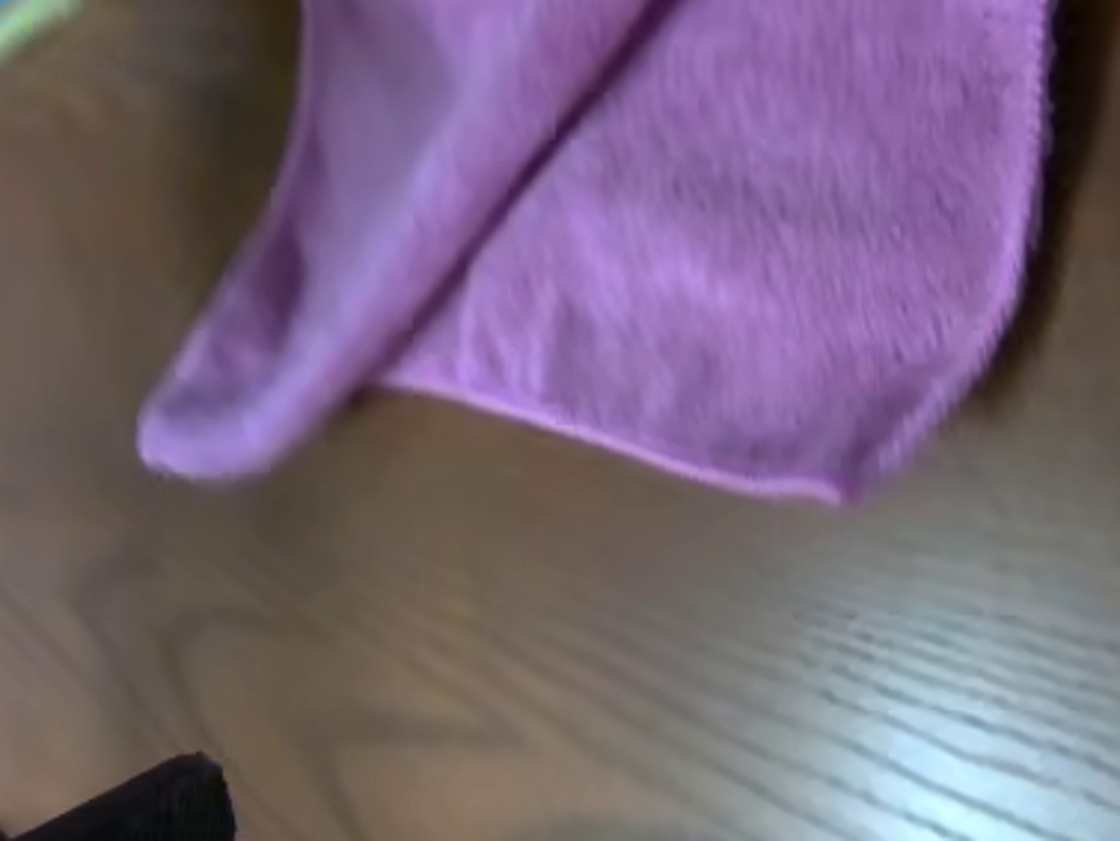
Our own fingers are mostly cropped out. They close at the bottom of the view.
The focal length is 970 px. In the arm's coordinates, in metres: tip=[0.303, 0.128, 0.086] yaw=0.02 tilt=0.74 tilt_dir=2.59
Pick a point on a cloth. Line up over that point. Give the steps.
Cloth: at (699, 218)
Where the gripper would land: (1028, 652)
Gap right in the image ≈ -0.068 m
Gap up in the image ≈ 0.084 m
Image right, in the arm's axes = (cos(yaw), sin(yaw)) = (cos(0.02), sin(0.02)) = (1.000, 0.020)
Image up, in the arm's axes = (-sin(yaw), cos(yaw)) = (-0.020, 1.000)
Move = gap right × image right + gap up × image up = -0.068 × (1.000, 0.020) + 0.084 × (-0.020, 1.000) = (-0.070, 0.083) m
New position = tip + move = (0.303, 0.128) + (-0.070, 0.083) = (0.233, 0.211) m
Distance to move = √((-0.070)² + 0.083²) = 0.109 m
Already lined up (within 0.02 m)? 0.109 ≥ 0.02, so no
